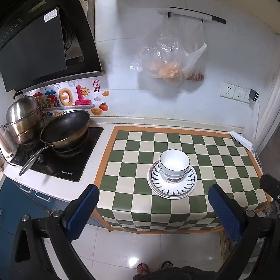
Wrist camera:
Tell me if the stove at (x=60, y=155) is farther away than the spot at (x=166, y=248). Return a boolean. False
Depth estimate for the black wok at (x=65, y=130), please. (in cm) 73.9 cm
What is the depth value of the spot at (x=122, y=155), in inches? 26.8 in
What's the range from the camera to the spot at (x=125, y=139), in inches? 30.2 in
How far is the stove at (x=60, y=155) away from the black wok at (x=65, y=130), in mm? 162 mm
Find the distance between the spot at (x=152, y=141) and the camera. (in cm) 75.2 cm
